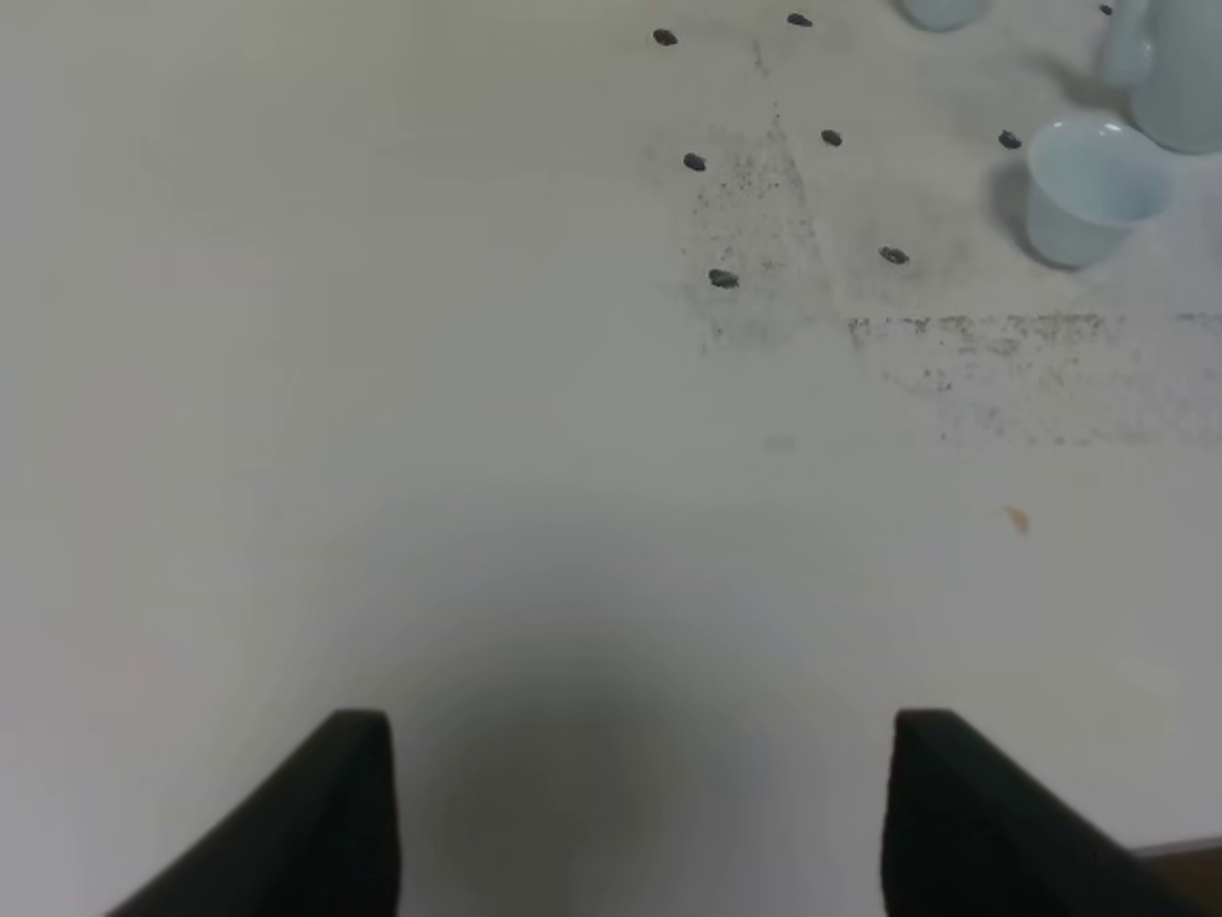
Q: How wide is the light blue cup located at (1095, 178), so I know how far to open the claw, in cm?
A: 5.0 centimeters.
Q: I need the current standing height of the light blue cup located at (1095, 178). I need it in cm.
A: 3.6 centimeters.
